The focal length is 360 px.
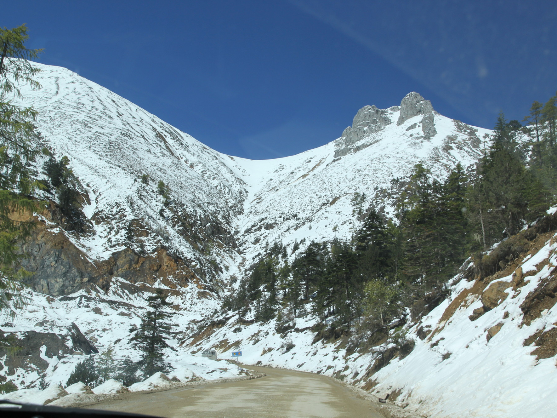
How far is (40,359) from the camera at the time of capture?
21070mm

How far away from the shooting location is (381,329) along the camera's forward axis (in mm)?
29292

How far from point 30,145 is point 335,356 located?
3266cm

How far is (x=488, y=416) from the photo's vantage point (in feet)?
26.8

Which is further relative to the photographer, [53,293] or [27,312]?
[53,293]

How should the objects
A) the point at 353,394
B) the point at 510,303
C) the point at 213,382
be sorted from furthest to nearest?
1. the point at 213,382
2. the point at 353,394
3. the point at 510,303

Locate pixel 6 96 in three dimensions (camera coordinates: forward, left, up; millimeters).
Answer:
(12658, 9652, 3986)

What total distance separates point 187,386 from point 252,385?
415cm

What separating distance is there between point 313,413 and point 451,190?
1344 inches

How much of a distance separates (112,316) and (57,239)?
18.5 m

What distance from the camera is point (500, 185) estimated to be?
2586cm

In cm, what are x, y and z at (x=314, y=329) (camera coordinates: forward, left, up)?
(4833, -492, -1632)

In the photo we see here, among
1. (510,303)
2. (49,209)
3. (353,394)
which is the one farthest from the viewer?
(49,209)

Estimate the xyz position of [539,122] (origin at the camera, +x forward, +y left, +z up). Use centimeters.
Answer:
(5135, -3774, 1249)

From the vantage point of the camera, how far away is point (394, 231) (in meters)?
55.2

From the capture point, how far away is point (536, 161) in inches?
1587

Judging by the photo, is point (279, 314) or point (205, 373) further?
point (279, 314)

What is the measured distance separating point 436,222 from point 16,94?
96.4ft

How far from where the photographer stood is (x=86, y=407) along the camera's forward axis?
1170 cm

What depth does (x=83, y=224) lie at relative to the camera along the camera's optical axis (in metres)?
79.0

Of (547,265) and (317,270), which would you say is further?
(317,270)

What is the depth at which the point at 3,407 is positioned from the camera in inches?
146

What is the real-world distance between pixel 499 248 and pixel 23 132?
21.3 meters
